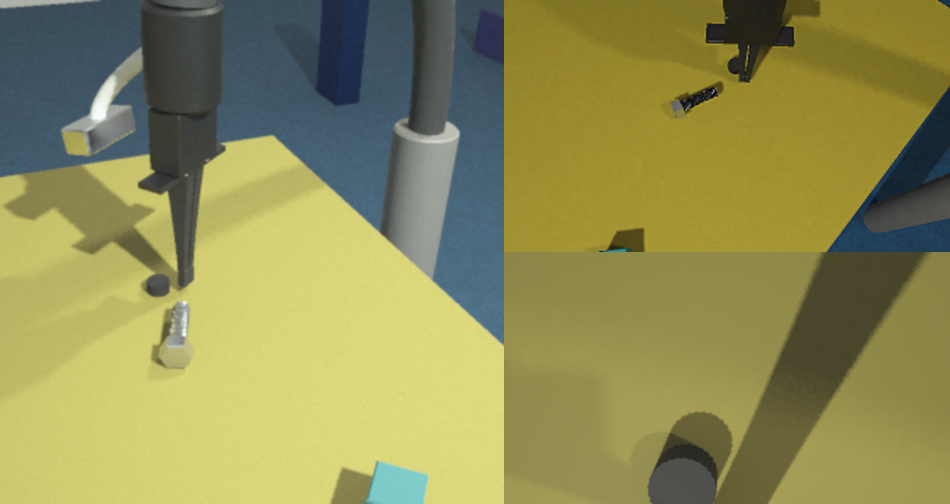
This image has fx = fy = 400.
- From where this photo was taken, how far away is pixel (899, 362) in centimeters?
= 13.3
- More than 22 cm between the camera and the cap at (683, 483)? True or false?
= false
- what depth is pixel (682, 431) at
In centimeters, please.
= 13.9
- Find the distance between pixel (894, 259) and the camera. In centimeters, please.
= 12.6
- How far away does pixel (710, 322) sit from the point where this was shot in centimeters?
= 13.1
